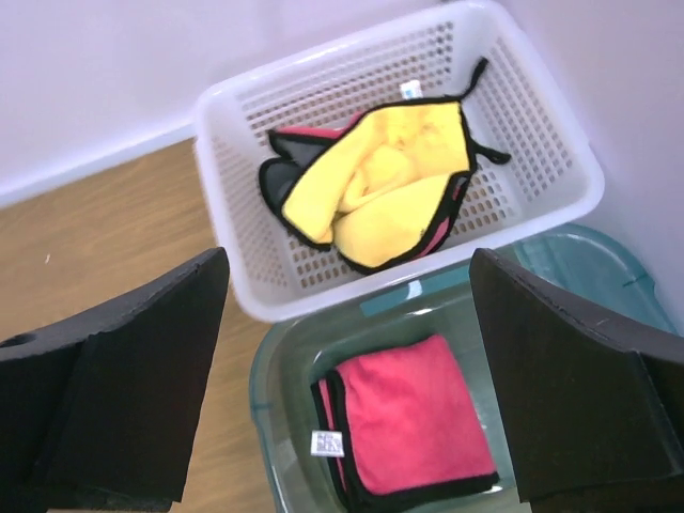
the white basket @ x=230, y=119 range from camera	19.4 in
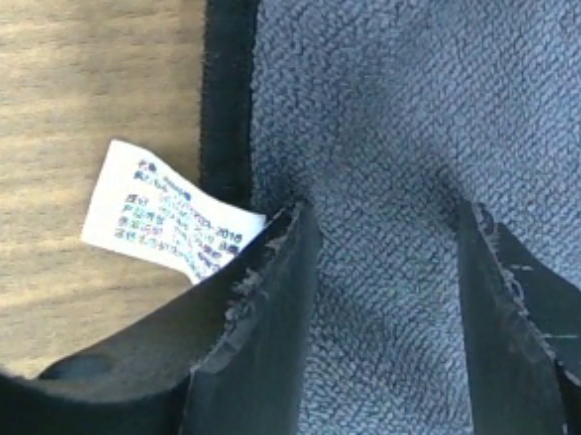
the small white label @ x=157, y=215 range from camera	6.0 in
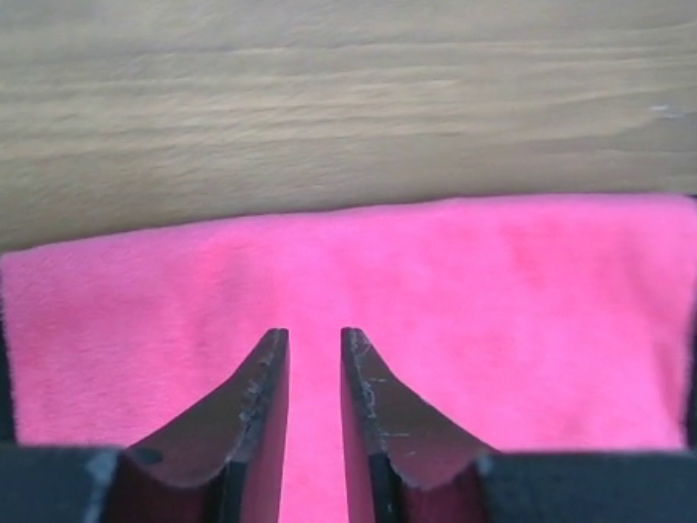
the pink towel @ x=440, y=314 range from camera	9.9 in
